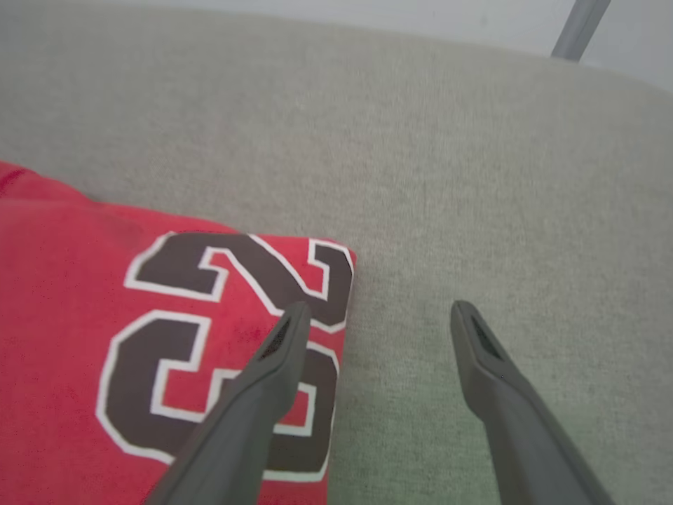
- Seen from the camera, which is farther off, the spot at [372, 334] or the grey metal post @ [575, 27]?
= grey metal post @ [575, 27]
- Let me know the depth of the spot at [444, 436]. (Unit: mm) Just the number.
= 140
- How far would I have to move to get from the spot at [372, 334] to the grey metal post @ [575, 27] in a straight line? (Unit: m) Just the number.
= 0.52
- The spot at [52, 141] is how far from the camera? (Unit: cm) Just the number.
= 21
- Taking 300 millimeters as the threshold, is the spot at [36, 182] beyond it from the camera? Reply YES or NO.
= NO
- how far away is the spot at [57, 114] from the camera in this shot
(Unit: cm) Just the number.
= 23
